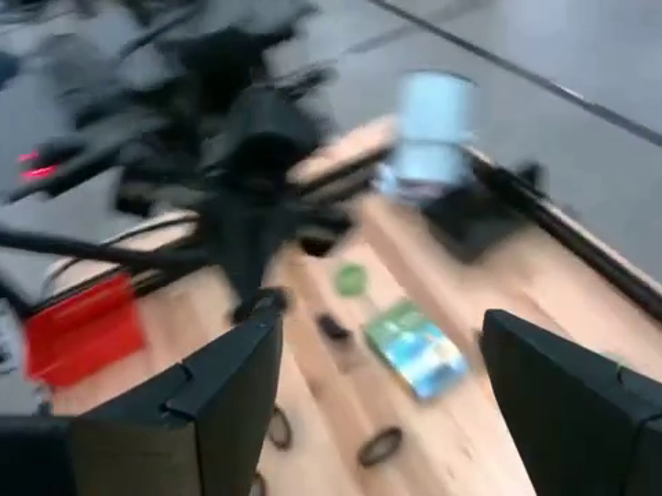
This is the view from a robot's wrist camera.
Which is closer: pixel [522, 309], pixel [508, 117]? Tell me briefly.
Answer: Pixel [522, 309], I think.
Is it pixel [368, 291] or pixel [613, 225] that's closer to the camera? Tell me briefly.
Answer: pixel [368, 291]
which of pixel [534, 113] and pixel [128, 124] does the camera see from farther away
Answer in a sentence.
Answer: Pixel [534, 113] is the more distant one.
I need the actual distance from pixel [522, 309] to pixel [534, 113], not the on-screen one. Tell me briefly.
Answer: Roughly 199.4cm in a straight line.
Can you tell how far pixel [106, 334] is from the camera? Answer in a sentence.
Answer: That's 66.8cm.
